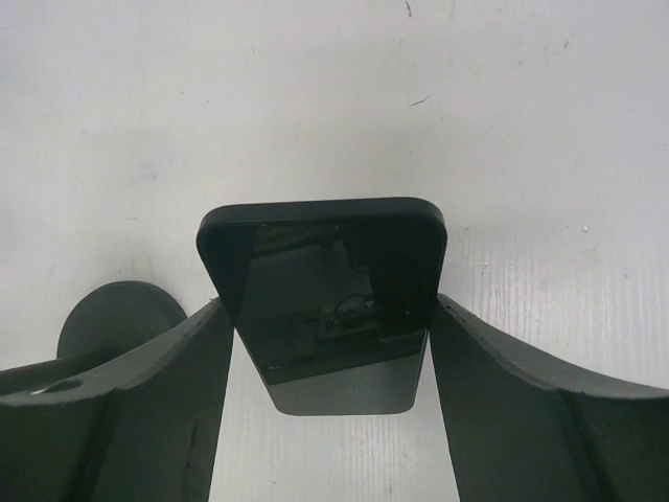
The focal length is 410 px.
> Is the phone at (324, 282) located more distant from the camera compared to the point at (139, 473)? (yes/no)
Yes.
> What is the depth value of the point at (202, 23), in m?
The camera is 0.321m from the point at (202, 23).
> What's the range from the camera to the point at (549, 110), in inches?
It's roughly 10.1in from the lens.
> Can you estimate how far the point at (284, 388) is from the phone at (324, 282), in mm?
About 75mm, straight-line.
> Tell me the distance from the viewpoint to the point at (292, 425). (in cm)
The point at (292, 425) sits about 27.8cm away.
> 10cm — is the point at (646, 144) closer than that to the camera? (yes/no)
No.
